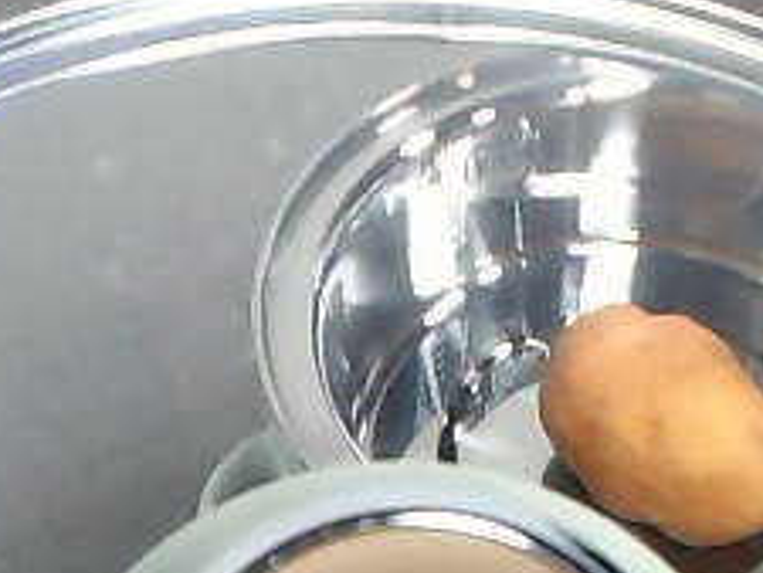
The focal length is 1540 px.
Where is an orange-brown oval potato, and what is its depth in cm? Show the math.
Location: (652, 411)
Edges: (578, 319), (753, 535)
Apparent size = √((753 − 578)² + (535 − 319)²) = 278 px
Actual size ≈ 9.1 cm
Depth = focal length × actual size ÷ apparent size = 1540 × 9.1 ÷ 278 = 50.4 cm
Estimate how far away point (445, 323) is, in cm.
51.6
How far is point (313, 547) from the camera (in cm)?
11.1
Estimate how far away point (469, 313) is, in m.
0.519
